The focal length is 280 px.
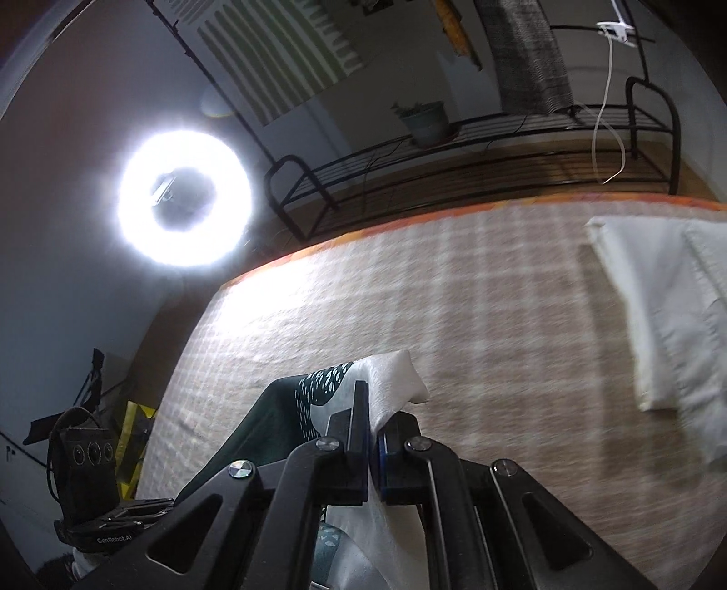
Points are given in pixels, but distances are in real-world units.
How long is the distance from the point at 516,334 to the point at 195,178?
538 mm

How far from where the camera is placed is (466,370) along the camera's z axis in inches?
8.19

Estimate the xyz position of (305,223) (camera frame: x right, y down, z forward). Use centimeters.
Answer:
(-29.3, -43.3, 125.9)

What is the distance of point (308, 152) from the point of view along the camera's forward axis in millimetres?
1252

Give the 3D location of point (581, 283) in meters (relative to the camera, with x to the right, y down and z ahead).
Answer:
(0.190, -0.027, 0.193)

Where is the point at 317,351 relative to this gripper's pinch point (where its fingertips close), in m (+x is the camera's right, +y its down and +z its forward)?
(-0.056, 0.005, 0.172)

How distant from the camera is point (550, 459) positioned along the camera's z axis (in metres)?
0.136

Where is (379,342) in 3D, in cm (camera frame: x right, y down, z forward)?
(1.1, 2.8, 26.6)

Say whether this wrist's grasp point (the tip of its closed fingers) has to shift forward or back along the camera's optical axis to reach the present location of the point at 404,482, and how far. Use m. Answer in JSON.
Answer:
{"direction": "back", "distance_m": 0.063}

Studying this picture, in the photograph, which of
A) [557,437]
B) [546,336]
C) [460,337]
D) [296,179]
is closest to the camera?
[557,437]

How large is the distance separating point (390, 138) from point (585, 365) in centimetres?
128.1

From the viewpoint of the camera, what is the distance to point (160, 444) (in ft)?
1.200

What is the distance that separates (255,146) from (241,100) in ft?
0.754

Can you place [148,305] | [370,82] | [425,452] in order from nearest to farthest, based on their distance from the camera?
[425,452]
[370,82]
[148,305]

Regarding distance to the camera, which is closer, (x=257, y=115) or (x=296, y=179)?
(x=257, y=115)

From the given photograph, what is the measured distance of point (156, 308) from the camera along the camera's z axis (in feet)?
6.831

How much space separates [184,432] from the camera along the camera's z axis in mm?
342

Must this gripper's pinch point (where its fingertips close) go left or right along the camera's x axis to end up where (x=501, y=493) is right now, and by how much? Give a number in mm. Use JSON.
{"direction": "right", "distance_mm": 32}

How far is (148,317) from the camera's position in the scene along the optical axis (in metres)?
2.016

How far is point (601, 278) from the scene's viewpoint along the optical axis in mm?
182

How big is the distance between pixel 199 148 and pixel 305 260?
0.294m

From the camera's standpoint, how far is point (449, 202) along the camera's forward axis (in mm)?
883

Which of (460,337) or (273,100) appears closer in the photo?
(460,337)

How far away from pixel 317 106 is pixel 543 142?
1.032 metres

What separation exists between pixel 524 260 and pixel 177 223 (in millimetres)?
561

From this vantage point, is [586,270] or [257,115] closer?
[586,270]

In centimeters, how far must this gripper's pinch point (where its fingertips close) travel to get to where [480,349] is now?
12.4
